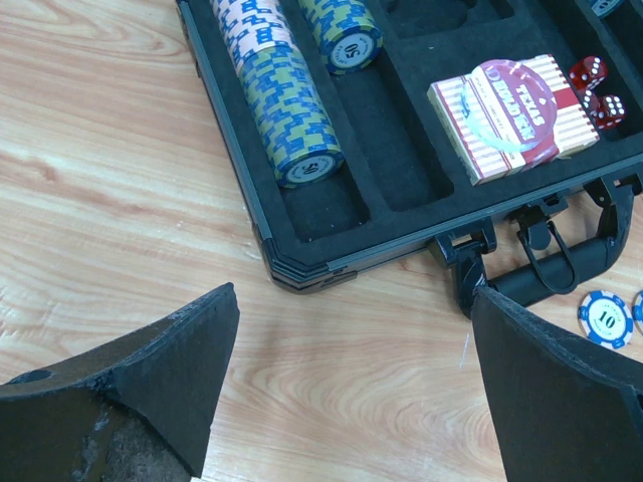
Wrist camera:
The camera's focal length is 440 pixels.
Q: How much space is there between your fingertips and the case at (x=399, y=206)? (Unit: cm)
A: 11.7 cm.
